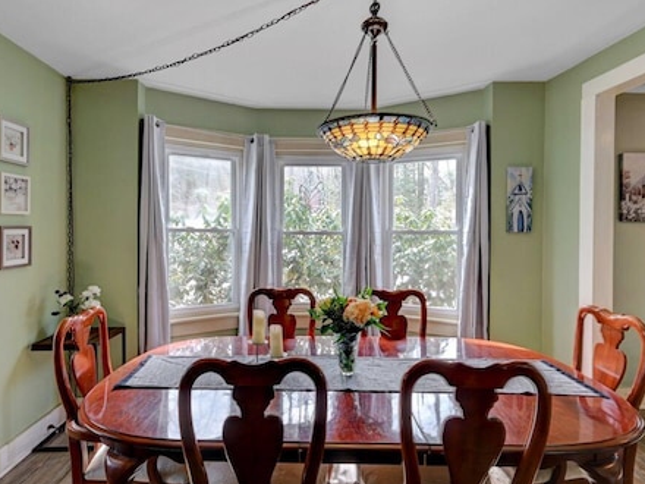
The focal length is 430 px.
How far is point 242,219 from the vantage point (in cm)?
377

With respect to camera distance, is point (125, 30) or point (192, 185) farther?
point (192, 185)

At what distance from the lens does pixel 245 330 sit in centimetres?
352

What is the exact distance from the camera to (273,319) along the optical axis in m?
2.70

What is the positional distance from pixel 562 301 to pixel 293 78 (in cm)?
259

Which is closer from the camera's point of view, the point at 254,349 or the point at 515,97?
the point at 254,349

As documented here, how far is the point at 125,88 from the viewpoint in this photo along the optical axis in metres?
3.17

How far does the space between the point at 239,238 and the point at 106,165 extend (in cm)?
124

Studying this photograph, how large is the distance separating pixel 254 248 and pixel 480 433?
2.76 metres

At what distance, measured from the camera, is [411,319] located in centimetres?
390

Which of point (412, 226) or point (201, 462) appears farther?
point (412, 226)

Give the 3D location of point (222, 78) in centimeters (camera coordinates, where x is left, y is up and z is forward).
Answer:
(77, 125, 318)

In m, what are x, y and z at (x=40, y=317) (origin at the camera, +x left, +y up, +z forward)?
(1.91, -0.51, 2.81)

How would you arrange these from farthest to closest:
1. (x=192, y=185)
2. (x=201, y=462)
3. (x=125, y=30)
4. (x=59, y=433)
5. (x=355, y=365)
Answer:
(x=192, y=185), (x=59, y=433), (x=125, y=30), (x=355, y=365), (x=201, y=462)

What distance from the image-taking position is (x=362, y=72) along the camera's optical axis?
3.10m

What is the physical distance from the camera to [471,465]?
1245 mm

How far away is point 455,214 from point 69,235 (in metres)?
3.14

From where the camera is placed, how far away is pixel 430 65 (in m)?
3.01

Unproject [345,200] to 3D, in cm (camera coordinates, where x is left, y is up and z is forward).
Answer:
(-20, 39, 398)

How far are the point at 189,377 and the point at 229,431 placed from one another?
7.7 inches

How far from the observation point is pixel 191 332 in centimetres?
361

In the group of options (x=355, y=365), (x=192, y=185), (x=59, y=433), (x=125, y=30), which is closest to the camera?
(x=355, y=365)

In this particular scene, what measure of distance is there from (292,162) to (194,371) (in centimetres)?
299
